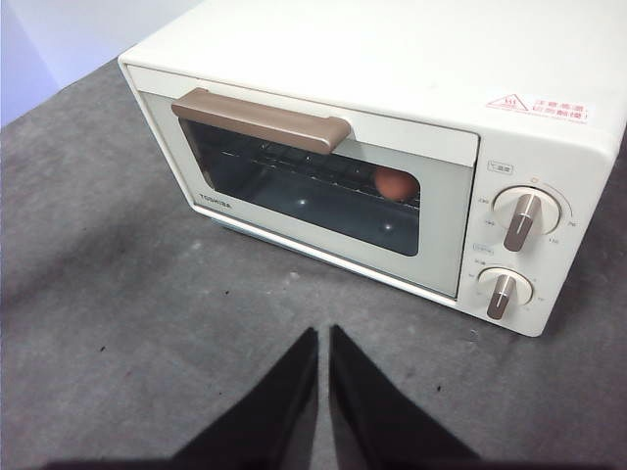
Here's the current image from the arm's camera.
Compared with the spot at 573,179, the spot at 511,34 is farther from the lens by 6.8 centimetres.
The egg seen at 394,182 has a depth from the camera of 32.9 centimetres.
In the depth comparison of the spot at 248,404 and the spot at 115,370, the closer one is the spot at 248,404.
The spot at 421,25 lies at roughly 32.5 centimetres from the camera.
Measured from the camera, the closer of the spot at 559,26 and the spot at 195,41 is the spot at 559,26.
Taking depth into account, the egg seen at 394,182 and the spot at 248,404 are 26.6 centimetres apart.
